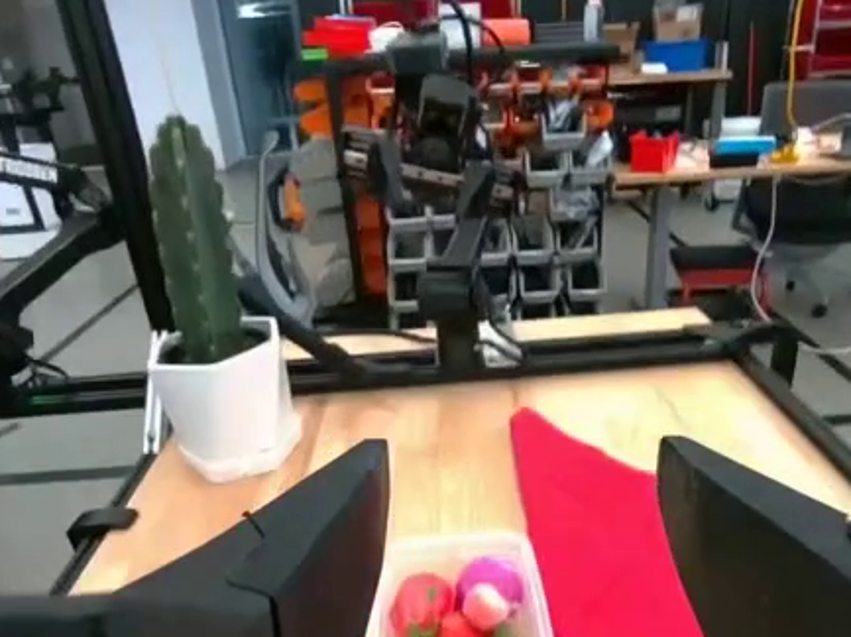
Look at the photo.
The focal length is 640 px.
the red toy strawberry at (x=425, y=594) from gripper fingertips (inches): 15
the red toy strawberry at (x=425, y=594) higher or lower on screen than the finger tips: lower
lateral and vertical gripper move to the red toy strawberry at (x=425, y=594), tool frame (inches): 1 left / 11 down
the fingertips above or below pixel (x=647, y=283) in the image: below
